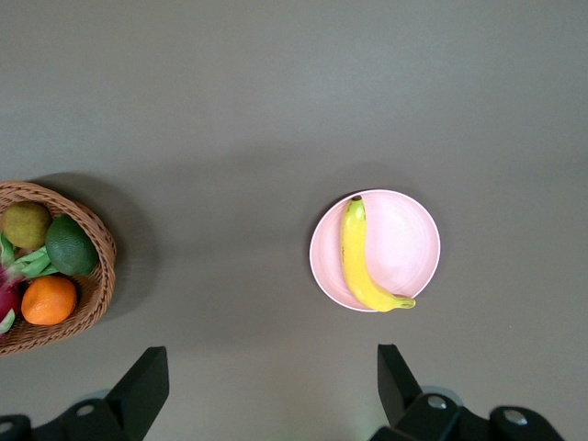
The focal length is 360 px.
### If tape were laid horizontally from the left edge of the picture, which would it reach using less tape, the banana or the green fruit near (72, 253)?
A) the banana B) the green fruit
B

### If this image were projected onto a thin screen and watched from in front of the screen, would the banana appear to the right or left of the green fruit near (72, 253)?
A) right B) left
A

